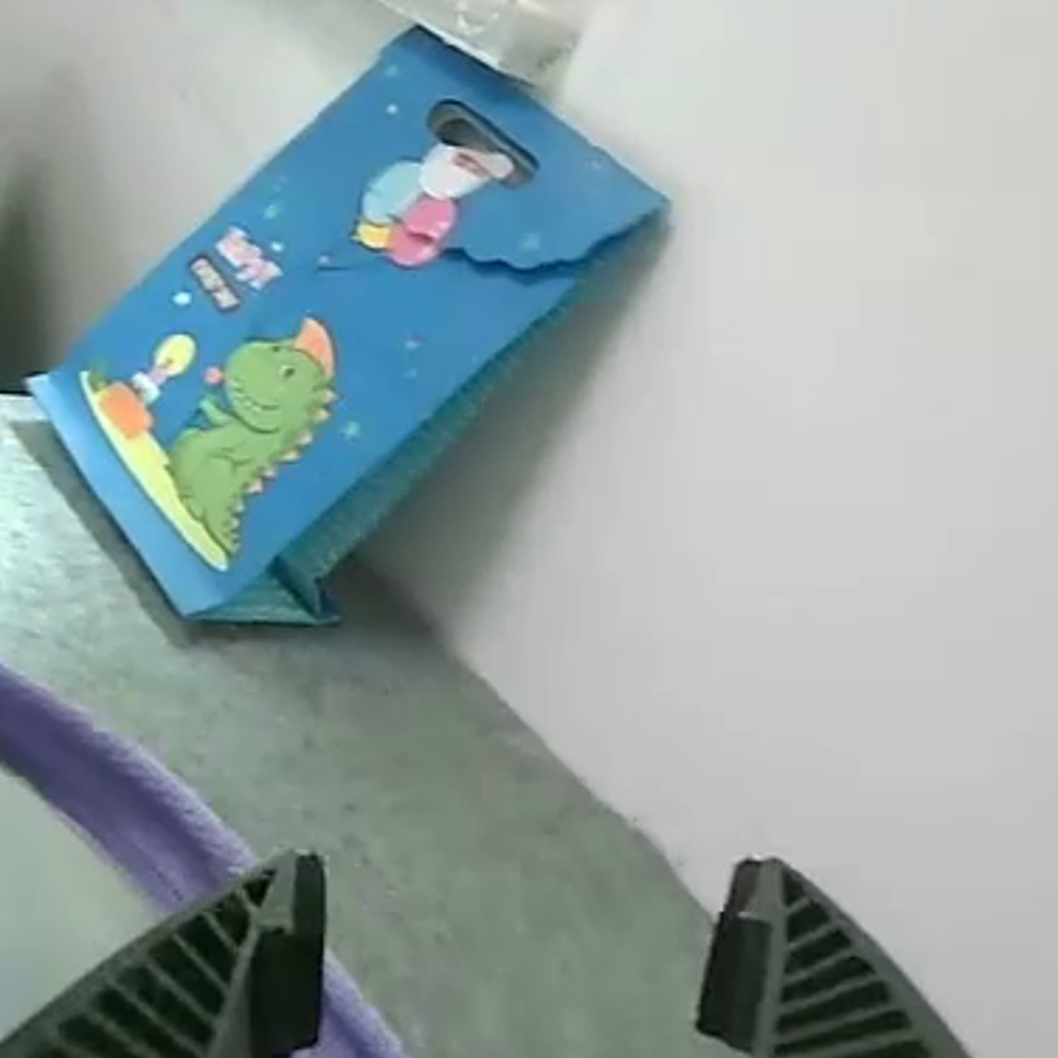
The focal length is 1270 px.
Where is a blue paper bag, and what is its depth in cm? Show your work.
Pixel: (353, 330)
Edge pixels: (135, 554), (521, 88)
Span in the image = sqrt((521 - 135)^2 + (554 - 88)^2) = 605 px
Physical span ≈ 25.3 cm
Depth = focal length * physical span / span in the image = 1270 * 25.3 / 605 = 53.1 cm
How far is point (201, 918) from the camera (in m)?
0.112
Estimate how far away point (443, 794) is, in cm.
48.2
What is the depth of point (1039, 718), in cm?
42.3
